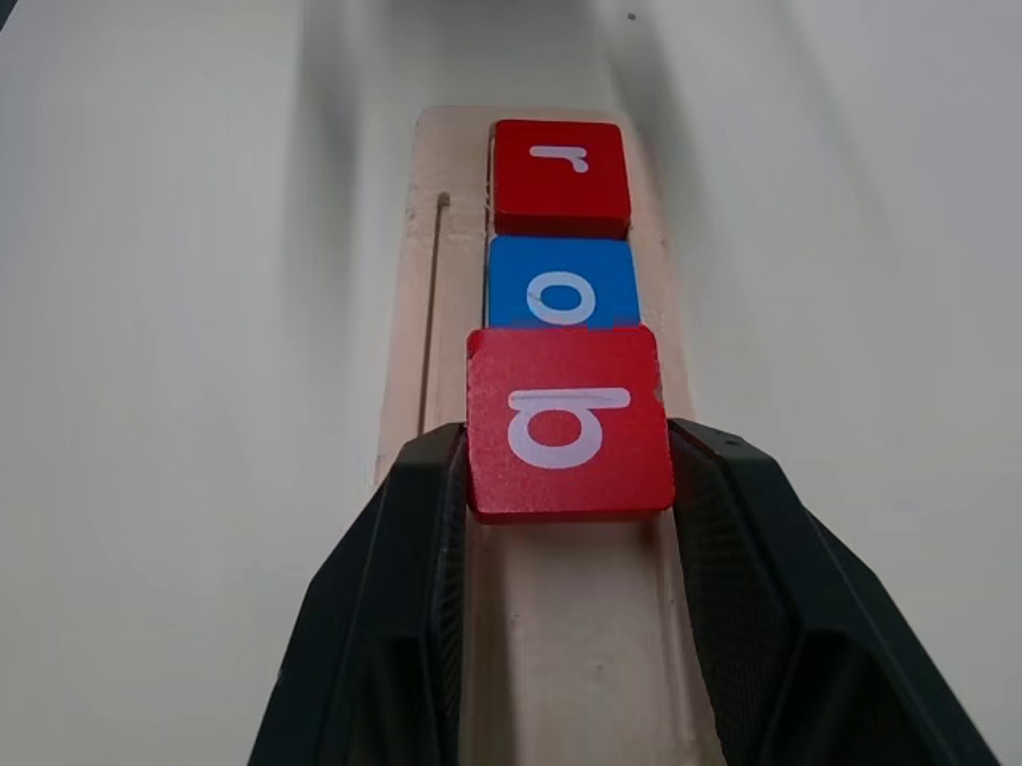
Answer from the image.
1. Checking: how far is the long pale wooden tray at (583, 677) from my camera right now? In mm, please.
92mm
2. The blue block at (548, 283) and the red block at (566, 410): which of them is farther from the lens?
the blue block
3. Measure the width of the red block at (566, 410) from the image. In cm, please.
2.9cm
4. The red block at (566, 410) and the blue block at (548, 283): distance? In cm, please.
3.4cm
